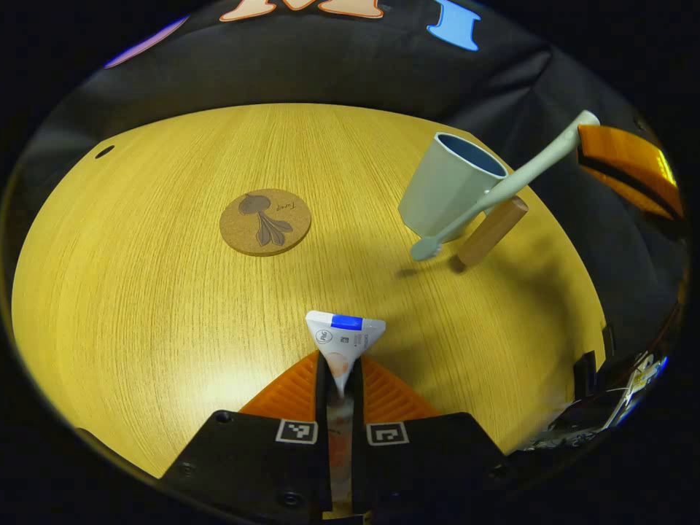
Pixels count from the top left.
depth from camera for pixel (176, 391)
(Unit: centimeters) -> About 10.2 cm from the camera.
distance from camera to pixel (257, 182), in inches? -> Roughly 9.0 in.
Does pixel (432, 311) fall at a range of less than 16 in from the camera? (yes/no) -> yes
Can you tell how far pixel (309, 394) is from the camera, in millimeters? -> I'd say 92 mm.
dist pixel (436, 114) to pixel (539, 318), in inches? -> Best guess: 26.4 in.
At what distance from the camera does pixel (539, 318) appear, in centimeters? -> Close to 20.3 cm.
